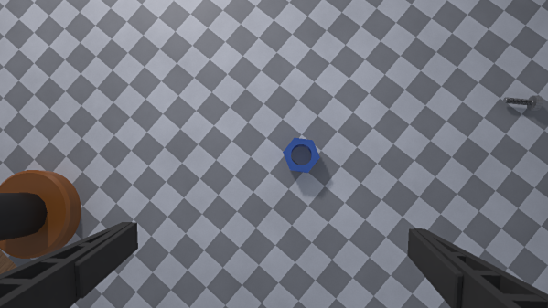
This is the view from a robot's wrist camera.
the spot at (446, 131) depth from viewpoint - 34.4 cm.
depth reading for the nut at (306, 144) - 33.5 cm.
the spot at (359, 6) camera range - 36.3 cm.
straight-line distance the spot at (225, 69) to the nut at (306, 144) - 12.1 cm.
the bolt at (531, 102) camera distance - 33.2 cm.
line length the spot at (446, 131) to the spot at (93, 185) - 37.3 cm.
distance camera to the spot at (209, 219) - 35.1 cm.
